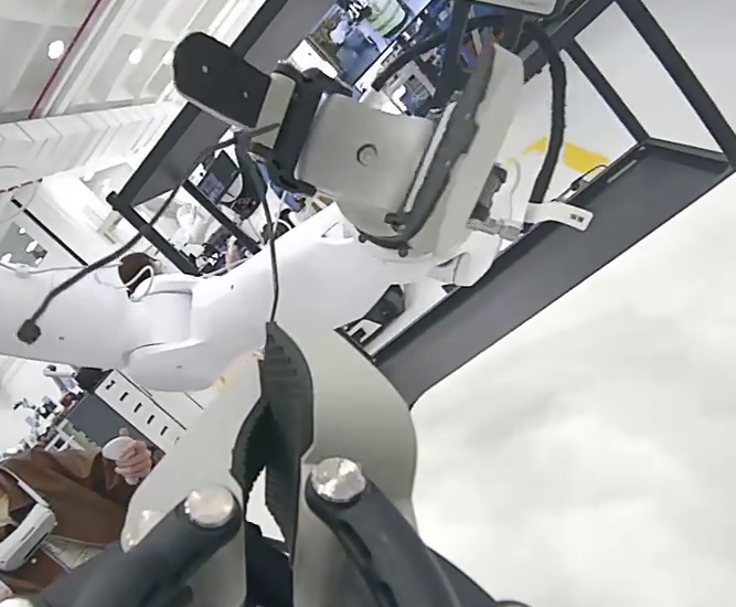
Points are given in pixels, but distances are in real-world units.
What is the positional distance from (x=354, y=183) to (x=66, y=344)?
0.326 metres

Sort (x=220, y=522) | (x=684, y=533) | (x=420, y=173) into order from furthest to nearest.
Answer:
(x=684, y=533) → (x=420, y=173) → (x=220, y=522)

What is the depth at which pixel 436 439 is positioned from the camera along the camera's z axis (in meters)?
0.477

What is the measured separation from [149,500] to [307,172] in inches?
7.63

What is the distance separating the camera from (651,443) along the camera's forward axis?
13.78 inches

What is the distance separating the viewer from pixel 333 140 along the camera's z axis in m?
0.250

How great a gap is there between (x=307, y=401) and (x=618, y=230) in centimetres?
93.7

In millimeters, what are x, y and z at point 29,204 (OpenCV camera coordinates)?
(-2902, -819, 4176)

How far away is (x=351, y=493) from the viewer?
7.5 centimetres

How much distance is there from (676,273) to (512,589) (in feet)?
0.940

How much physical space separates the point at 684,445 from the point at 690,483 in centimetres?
2.7

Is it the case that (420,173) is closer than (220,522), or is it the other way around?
(220,522)

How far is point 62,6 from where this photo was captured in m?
4.079

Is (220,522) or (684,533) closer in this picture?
(220,522)

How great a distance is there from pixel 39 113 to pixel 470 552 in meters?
5.394

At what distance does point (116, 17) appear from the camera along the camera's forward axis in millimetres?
4319

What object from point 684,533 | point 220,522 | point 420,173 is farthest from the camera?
point 684,533

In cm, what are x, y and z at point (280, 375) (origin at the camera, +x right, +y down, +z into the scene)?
(-1.7, 1.5, 9.9)

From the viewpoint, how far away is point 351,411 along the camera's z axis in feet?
0.290

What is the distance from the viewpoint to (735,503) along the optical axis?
290 millimetres

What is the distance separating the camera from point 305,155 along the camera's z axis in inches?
9.89

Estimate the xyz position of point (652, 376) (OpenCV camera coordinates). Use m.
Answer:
(0.193, 0.054, 0.392)
